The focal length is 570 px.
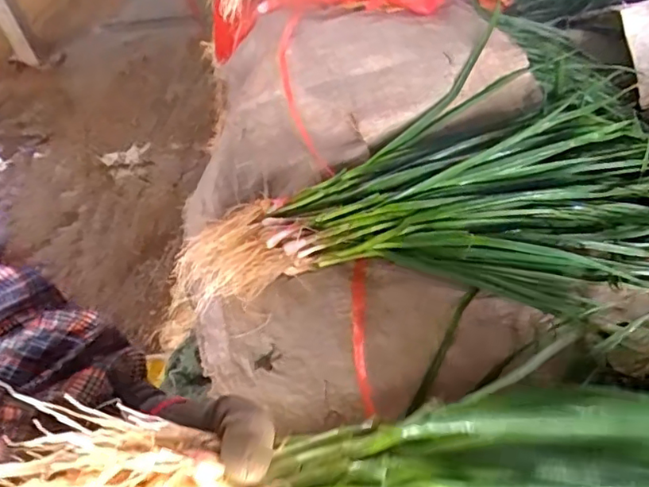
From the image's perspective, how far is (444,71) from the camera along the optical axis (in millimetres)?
794

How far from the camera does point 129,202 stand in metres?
1.95

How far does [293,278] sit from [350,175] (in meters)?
0.15

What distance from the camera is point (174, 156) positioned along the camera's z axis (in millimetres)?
2059

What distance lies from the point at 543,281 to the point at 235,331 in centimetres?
36.1

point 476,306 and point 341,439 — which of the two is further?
point 476,306

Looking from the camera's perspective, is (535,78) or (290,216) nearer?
(290,216)

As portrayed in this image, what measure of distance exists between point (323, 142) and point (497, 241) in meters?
0.30

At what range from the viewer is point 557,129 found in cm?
67.7

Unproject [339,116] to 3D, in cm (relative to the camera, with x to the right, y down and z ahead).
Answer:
(2.2, -17.7, 79.2)

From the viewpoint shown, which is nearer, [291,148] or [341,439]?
[341,439]

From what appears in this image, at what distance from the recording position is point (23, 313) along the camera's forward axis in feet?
1.15

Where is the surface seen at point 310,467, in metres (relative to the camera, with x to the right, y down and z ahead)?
(-0.007, 0.112, 0.287)

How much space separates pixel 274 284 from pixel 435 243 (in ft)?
0.64

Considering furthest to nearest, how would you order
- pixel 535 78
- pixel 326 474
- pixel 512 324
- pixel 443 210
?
pixel 535 78, pixel 443 210, pixel 512 324, pixel 326 474

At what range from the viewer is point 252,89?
90.2 cm

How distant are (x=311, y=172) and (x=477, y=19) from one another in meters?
0.37

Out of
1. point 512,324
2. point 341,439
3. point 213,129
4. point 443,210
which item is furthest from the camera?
point 213,129

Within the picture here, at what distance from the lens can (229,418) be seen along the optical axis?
0.962 feet

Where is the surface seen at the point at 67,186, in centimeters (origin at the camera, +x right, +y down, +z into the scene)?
(-85.1, -19.1, 199.4)

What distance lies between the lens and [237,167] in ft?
2.70

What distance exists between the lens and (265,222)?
675 millimetres

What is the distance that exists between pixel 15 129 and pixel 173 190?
0.79m
